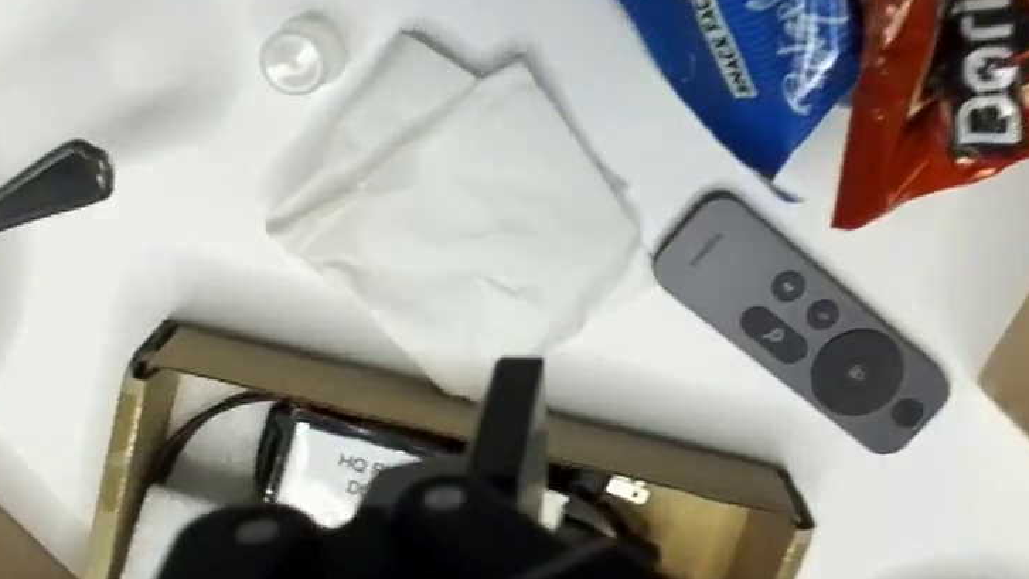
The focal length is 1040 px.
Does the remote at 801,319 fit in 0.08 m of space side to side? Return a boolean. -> True
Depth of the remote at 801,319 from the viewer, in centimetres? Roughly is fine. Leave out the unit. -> 42
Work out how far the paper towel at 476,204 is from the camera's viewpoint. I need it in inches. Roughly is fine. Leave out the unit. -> 16
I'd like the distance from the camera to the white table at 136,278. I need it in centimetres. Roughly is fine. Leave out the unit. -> 40
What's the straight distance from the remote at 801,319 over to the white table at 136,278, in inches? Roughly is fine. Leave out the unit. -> 10
